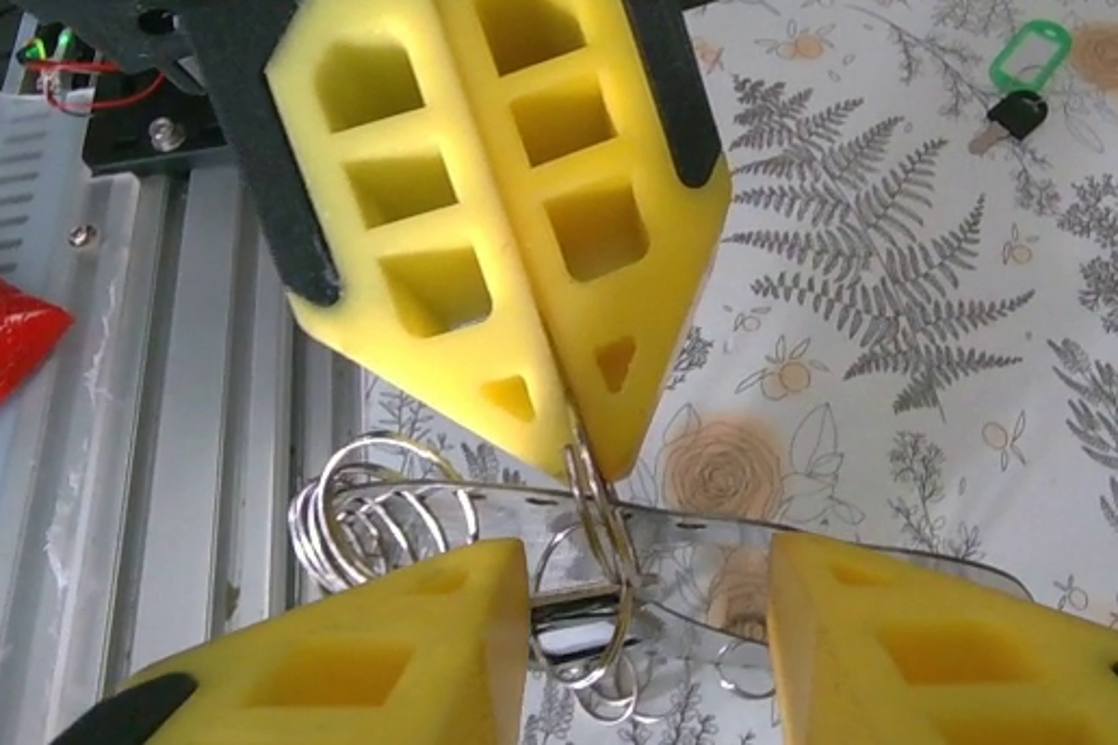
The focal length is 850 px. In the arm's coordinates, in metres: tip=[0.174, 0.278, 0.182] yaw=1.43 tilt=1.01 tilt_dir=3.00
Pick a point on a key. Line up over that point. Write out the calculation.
Key: pixel (1017, 83)
Where the gripper would land: (648, 711)
Error right in the picture ≈ 0.159 m
Error up in the picture ≈ 0.229 m
Picture right, in the arm's axes = (cos(yaw), sin(yaw)) = (cos(1.43), sin(1.43)) = (0.140, 0.990)
Picture up, in the arm's axes = (-sin(yaw), cos(yaw)) = (-0.990, 0.140)
Move = error right × picture right + error up × picture up = 0.159 × (0.140, 0.990) + 0.229 × (-0.990, 0.140) = (-0.204, 0.189) m
Goal = tip + move = (0.174, 0.278) + (-0.204, 0.189) = (-0.030, 0.467) m
Length of the move = √((-0.204)² + 0.189²) = 0.278 m
Already lined up (within 0.02 m)? 0.278 ≥ 0.02, so no
